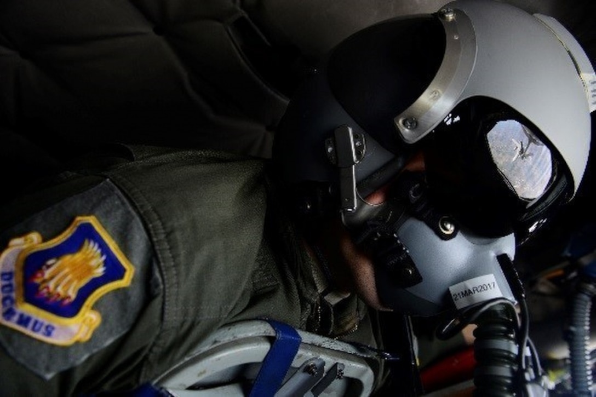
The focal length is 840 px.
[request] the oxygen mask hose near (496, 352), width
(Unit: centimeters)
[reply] 3.6 cm.
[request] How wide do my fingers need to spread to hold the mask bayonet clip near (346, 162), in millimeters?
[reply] 23 mm.
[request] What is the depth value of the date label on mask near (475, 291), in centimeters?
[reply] 71.0 cm.
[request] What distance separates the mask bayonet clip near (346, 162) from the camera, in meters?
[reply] 0.700 m.
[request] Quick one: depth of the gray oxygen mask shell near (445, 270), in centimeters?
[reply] 71.4 cm.
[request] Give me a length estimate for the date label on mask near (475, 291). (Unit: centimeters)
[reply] 4.1 cm.
